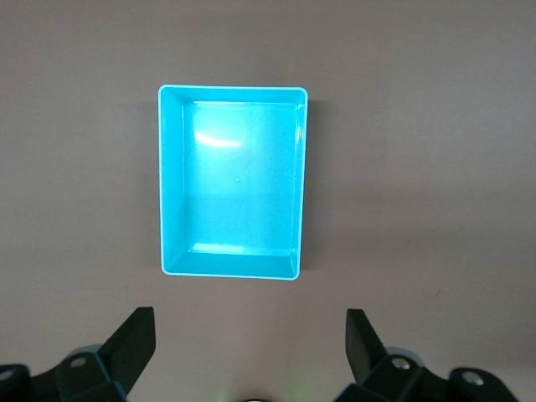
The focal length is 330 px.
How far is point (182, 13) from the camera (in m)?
0.60
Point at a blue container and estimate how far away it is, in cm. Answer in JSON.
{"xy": [233, 140], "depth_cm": 62.9}
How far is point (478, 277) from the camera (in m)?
0.66
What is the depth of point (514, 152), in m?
0.62
